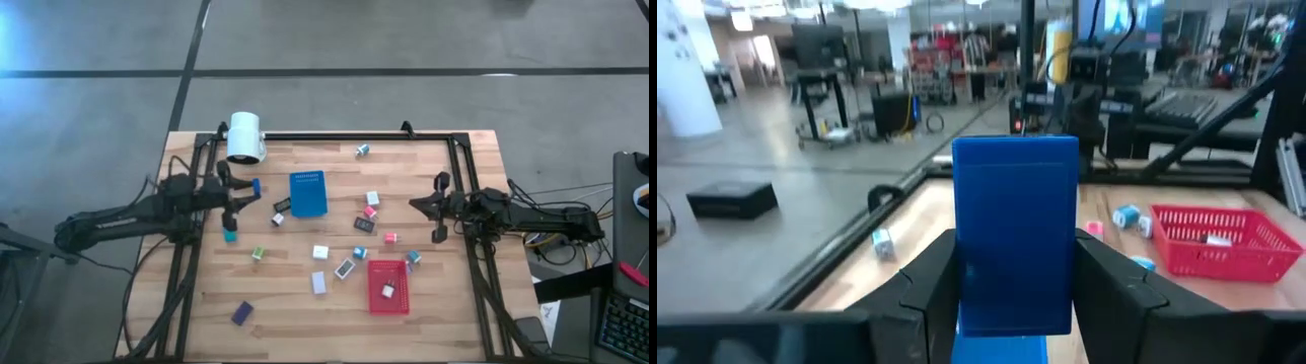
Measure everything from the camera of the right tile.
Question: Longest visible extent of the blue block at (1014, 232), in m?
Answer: 0.060 m

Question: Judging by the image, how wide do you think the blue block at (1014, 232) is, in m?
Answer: 0.033 m

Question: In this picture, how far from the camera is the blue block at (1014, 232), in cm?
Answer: 9.2 cm

